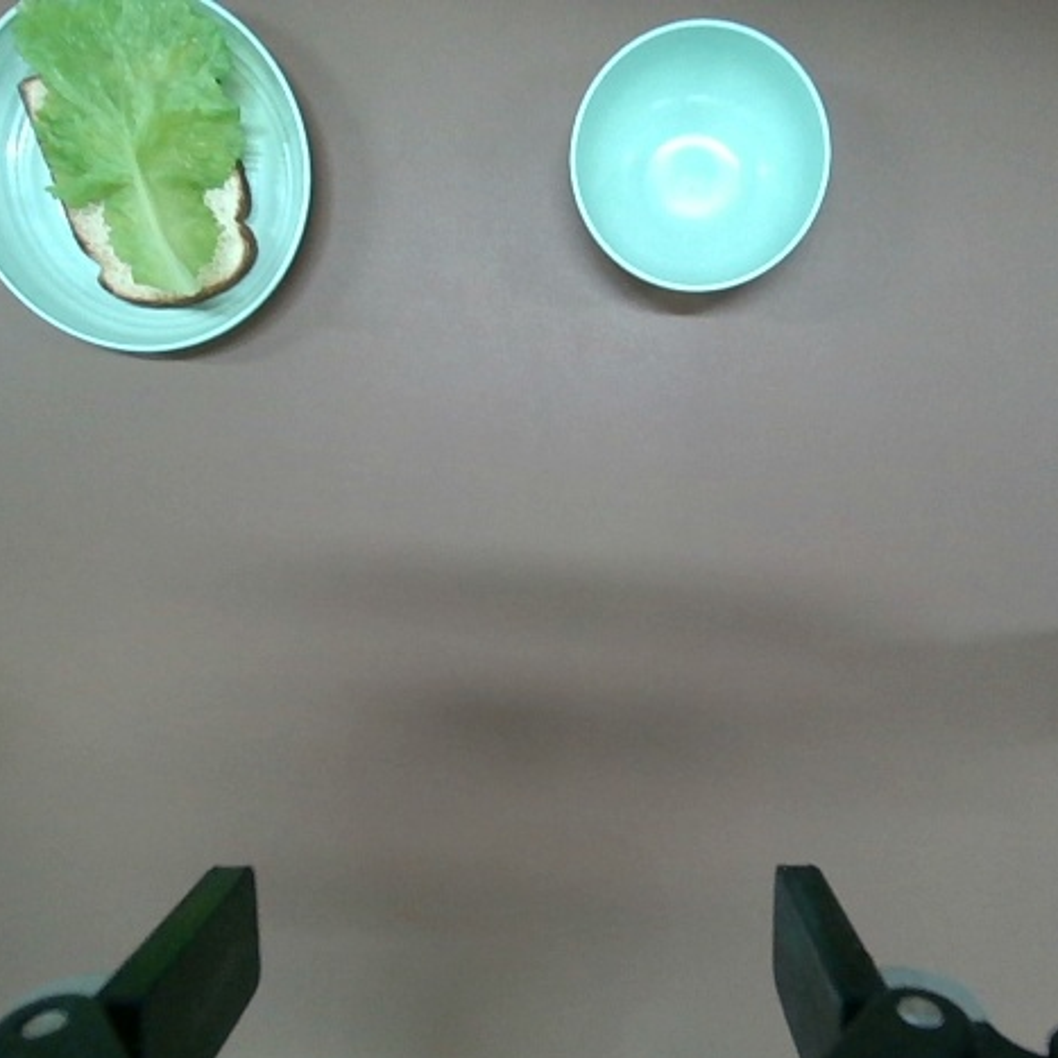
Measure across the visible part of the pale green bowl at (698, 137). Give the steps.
Physical span: about 13.5 cm
Edges: (578, 114), (823, 196)
Span in pixels = sqrt((823 - 578)^2 + (196 - 114)^2) = 258 px
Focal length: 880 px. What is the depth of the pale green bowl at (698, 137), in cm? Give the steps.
Distance = focal length * physical span / span in pixels = 880 * 13.5 / 258 = 46.0 cm
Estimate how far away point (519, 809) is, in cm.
57.5
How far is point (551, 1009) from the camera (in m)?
0.60
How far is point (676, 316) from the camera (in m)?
0.52
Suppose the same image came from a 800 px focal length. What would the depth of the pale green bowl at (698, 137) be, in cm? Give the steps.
Distance = focal length * physical span / span in pixels = 800 * 13.5 / 258 = 41.9 cm
